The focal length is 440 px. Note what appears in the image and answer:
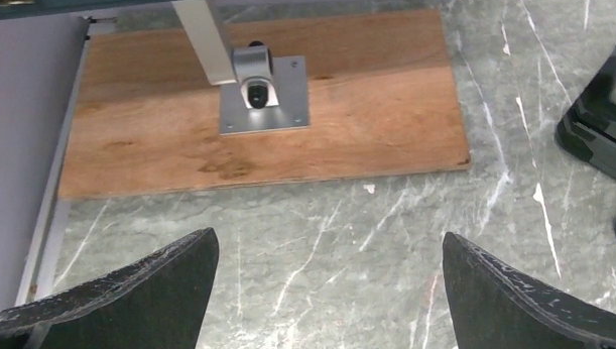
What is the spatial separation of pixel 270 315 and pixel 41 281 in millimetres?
243

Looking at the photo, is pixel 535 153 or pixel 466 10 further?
pixel 466 10

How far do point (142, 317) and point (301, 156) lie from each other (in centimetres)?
37.8

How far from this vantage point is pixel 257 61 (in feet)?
1.468

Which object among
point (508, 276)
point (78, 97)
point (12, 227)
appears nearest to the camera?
point (508, 276)

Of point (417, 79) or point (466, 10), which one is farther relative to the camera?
point (466, 10)

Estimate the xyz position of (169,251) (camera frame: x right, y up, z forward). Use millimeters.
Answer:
(-37, -21, 122)

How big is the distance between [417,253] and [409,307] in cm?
5.3

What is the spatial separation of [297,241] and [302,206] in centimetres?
3.9

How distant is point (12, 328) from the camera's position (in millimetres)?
69

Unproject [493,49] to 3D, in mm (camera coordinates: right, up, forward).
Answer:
(230, 154, 523)

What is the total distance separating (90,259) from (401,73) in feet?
1.289

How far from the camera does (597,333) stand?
0.062 meters

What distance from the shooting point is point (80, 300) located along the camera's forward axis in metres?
0.089

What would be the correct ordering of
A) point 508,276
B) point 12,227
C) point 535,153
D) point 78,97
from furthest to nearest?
point 78,97
point 12,227
point 535,153
point 508,276

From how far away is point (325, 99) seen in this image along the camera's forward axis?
0.500 meters

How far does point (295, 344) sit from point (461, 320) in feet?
1.014

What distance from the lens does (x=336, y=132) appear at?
0.480 metres

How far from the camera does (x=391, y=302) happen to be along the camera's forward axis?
1.336 ft

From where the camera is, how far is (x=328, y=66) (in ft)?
1.707

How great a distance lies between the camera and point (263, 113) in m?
0.496

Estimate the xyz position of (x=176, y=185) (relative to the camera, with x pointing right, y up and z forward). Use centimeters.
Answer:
(-13.7, -1.2, 47.3)
